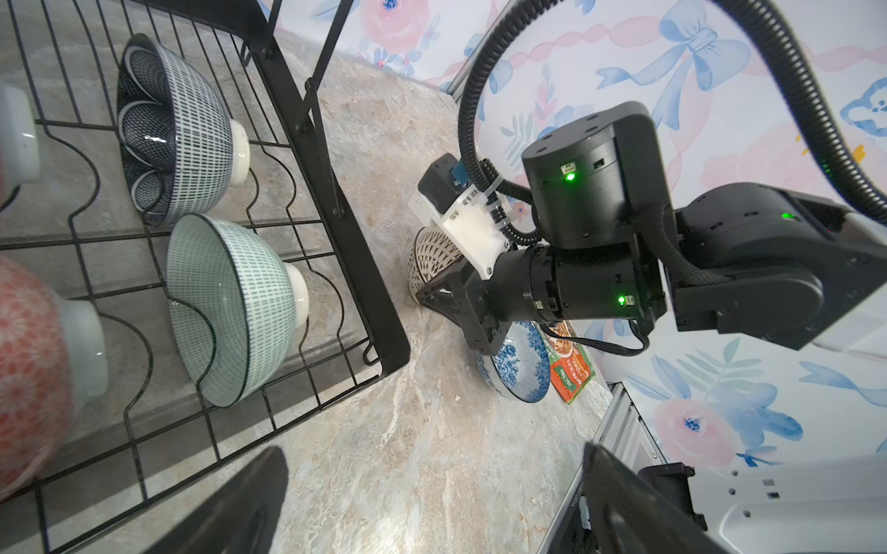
how far left or right do the fingers have to go to be in line with the blue floral bowl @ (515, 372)
[cm] -> 10.7 to the right
How far from the camera would you say the blue floral bowl is, in cm? -> 42.3
